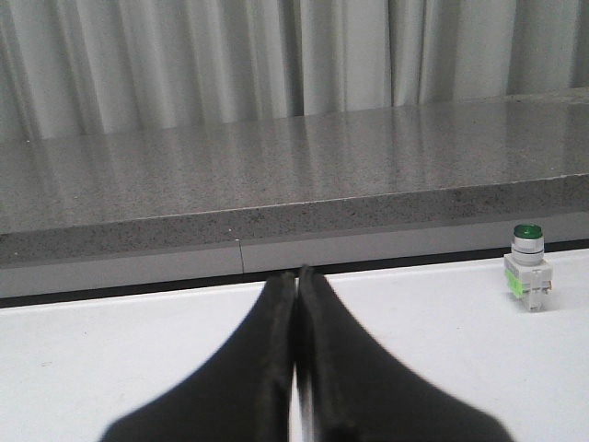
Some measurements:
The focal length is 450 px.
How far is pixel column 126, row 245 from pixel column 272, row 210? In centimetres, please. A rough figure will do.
17cm
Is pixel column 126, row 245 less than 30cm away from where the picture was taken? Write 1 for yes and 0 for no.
0
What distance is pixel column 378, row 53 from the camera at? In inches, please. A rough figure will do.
42in
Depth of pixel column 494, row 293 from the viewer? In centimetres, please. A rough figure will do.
47cm
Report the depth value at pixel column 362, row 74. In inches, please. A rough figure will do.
43in
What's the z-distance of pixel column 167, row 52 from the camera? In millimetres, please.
1052mm
